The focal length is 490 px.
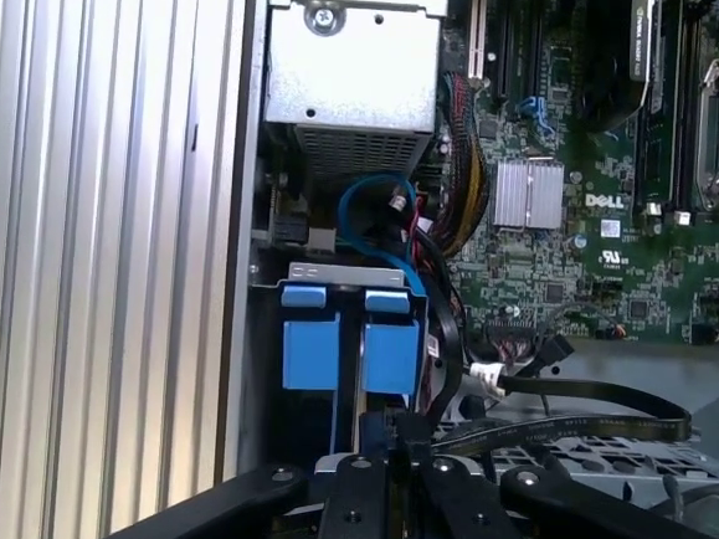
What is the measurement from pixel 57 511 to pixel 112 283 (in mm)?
161

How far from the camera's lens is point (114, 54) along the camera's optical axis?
13.51 inches

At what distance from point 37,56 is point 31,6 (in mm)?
35

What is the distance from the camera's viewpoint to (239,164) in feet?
0.57

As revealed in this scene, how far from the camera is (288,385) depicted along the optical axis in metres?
0.18

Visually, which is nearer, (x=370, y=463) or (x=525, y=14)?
(x=370, y=463)

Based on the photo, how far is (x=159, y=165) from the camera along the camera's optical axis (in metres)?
0.34

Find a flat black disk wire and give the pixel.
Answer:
[602, 390]

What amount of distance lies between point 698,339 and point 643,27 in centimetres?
20.2

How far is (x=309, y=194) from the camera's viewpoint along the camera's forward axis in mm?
244

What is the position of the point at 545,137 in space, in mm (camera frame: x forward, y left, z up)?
(327, -123, 87)

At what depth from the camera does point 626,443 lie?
30.2 cm

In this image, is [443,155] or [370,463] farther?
[443,155]

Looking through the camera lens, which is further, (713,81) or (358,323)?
(713,81)

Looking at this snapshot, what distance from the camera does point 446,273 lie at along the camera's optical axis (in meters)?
0.25

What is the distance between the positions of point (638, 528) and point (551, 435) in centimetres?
9.7

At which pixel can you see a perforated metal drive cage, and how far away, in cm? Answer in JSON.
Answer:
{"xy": [352, 91], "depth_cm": 18.0}

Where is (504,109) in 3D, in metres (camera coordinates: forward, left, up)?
(0.327, -0.096, 0.105)

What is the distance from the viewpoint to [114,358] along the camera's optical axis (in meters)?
0.33
